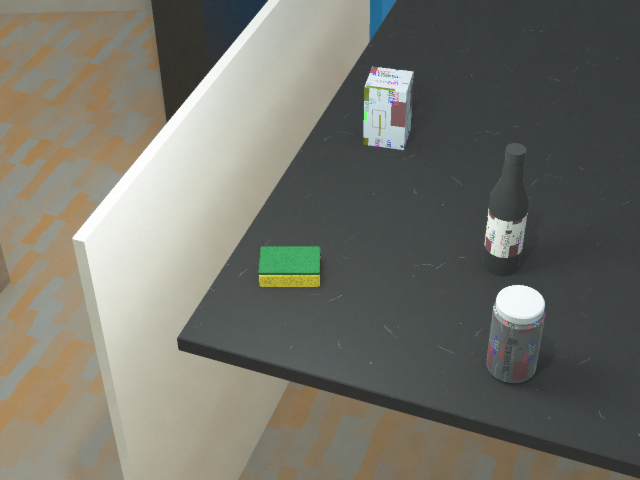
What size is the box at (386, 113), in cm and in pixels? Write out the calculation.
Physical size ≈ 14.3 cm
Edges: (385, 147), (389, 69)
Size in the image = √((389 - 385)² + (147 - 69)²) = 78 px
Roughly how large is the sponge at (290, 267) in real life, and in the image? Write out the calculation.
Physical size ≈ 9.5 cm
Edges: (259, 267), (319, 267)
Size in the image = 319 - 259 = 60 px
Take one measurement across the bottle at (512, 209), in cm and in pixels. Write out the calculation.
Physical size ≈ 5.8 cm
Edges: (489, 207), (527, 211)
Size in the image = √((527 - 489)² + (211 - 207)²) = 38 px
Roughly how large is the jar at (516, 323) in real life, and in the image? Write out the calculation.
Physical size ≈ 14.4 cm
Edges: (507, 381), (523, 286)
Size in the image = √((523 - 507)² + (381 - 286)²) = 96 px
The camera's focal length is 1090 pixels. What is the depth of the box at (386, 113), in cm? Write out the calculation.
Distance = focal length · physical size / size in the image = 1090 · 14.3 / 78 = 199.8 cm
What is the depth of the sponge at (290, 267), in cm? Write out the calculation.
Distance = focal length · physical size / size in the image = 1090 · 9.5 / 60 = 172.6 cm
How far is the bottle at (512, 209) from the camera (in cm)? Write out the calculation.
Distance = focal length · physical size / size in the image = 1090 · 5.8 / 38 = 166.4 cm
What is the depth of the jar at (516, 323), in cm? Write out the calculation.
Distance = focal length · physical size / size in the image = 1090 · 14.4 / 96 = 163.5 cm
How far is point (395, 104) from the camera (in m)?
1.95
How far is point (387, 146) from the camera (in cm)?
201.7
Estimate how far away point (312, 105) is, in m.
2.45
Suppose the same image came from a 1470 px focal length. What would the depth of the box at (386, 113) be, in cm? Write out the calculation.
Distance = focal length · physical size / size in the image = 1470 · 14.3 / 78 = 269.5 cm
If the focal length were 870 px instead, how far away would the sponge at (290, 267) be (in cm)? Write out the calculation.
Distance = focal length · physical size / size in the image = 870 · 9.5 / 60 = 137.8 cm
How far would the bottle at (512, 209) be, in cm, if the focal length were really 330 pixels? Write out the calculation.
Distance = focal length · physical size / size in the image = 330 · 5.8 / 38 = 50.4 cm
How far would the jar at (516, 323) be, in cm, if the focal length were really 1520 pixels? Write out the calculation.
Distance = focal length · physical size / size in the image = 1520 · 14.4 / 96 = 228.0 cm
